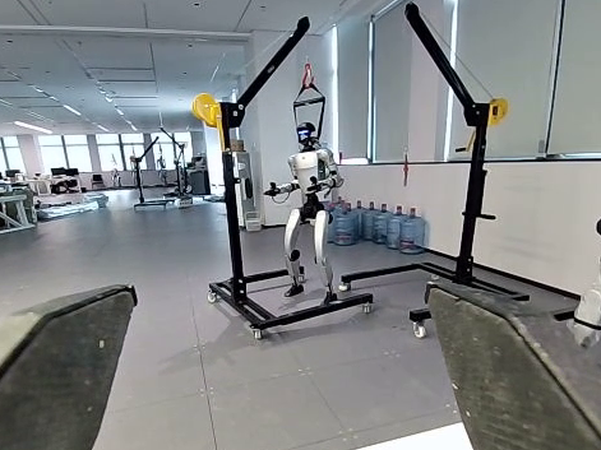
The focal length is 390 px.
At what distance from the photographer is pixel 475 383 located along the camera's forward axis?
0.079 metres

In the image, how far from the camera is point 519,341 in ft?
0.220

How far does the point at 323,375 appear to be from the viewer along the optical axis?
185.7 centimetres

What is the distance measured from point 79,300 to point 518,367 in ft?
0.278

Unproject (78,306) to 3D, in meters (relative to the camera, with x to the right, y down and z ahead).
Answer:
(-0.045, 0.017, 0.075)

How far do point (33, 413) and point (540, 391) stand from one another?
85mm

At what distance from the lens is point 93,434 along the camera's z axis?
79 millimetres

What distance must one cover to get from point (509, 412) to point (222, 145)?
2.339 m

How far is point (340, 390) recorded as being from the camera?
5.680 feet

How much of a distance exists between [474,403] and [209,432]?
5.346 ft

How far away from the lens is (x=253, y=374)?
6.145 feet

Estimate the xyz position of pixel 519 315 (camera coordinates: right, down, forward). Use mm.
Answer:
(39, 17, 72)

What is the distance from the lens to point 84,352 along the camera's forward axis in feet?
0.245

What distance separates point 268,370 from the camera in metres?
1.901

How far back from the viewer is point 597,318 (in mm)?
1513

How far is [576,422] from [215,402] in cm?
181.4

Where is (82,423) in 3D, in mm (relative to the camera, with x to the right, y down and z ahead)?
(-45, 41, 72)
